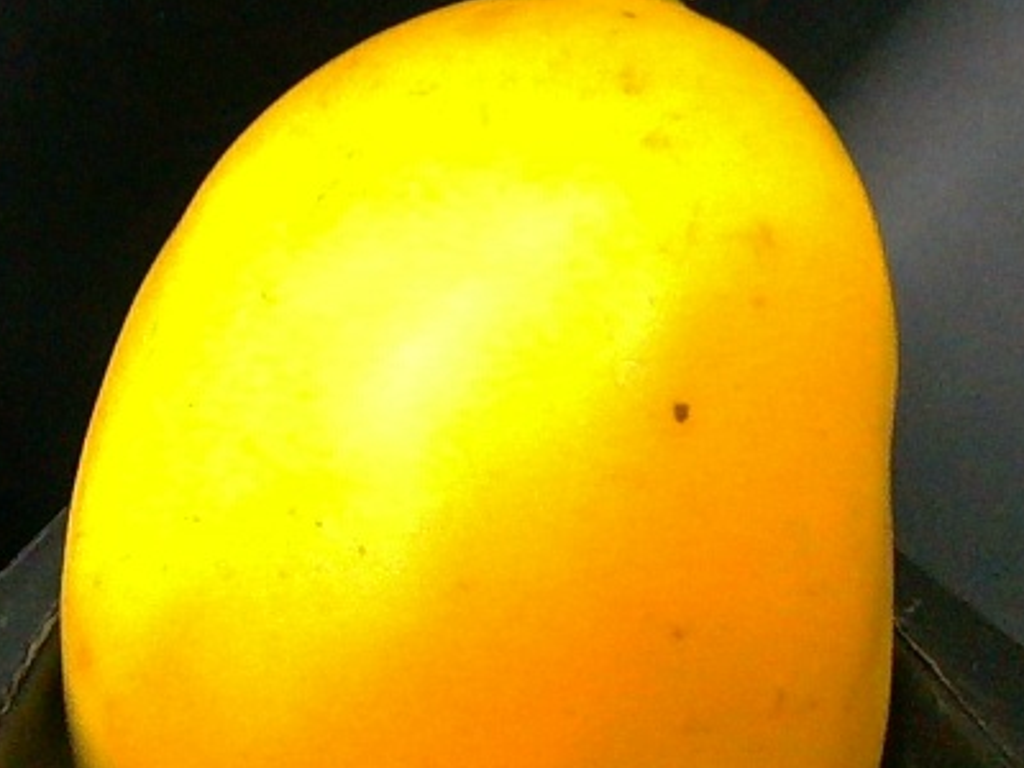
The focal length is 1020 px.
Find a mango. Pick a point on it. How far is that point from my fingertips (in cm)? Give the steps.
Where the fingertips would meet: pixel (449, 505), depth ≈ 10.0 cm
Mango: pixel (497, 469), depth ≈ 5.9 cm
Forward = object depth − fingertip depth = 5.9 − 10.0 = -4.1 cm
Right of the fingertips ≈ 0.0 cm
Down from the fingertips ≈ -1.1 cm
Straight-line distance = √(forward² + right² + down²) = √((-4.1)² + 0.0² + (-1.1)²) = 4.2 cm
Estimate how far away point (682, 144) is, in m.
0.064
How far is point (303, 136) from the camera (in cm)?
7.0
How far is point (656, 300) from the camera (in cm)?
6.1
